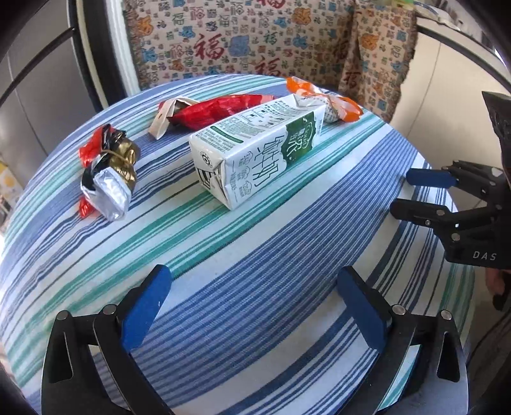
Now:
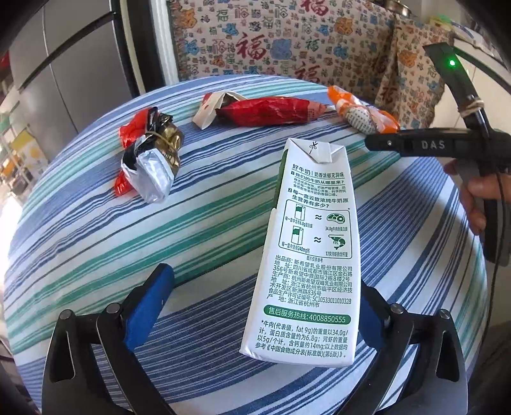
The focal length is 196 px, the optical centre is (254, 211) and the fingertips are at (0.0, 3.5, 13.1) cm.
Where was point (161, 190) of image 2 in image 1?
[120, 207]
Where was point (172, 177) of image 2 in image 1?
[129, 193]
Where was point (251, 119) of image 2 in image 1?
[203, 122]
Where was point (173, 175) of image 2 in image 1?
[129, 190]
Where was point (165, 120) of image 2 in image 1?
[118, 136]
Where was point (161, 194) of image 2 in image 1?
[121, 211]
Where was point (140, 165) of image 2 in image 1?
[97, 185]
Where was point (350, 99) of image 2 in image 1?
[309, 88]
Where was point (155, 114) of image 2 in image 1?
[108, 132]
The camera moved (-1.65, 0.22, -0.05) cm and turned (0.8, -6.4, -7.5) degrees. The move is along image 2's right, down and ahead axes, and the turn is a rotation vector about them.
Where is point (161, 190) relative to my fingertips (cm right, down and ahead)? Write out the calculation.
In image 1: (120, 207)
Lens distortion: too large to triangulate
Estimated depth ≈ 13.6 cm
Right of the camera ≈ -7.0 cm
Down from the camera ≈ -1.6 cm
From the fingertips = (right, down, depth) - fingertips = (-7.0, -1.6, 13.6) - (0.0, 3.5, 13.1) = (-7.0, -5.1, 0.5) cm
Would closing now pinch that exact spot? no
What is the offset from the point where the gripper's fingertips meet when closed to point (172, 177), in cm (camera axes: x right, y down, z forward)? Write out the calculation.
In image 1: (129, 193)
Lens distortion: too large to triangulate
Estimated depth ≈ 14.5 cm
Right of the camera ≈ -6.5 cm
Down from the camera ≈ -2.7 cm
From the fingertips = (right, down, depth) - fingertips = (-6.5, -2.7, 14.5) - (0.0, 3.5, 13.1) = (-6.5, -6.2, 1.4) cm
Would closing now pinch that exact spot? no
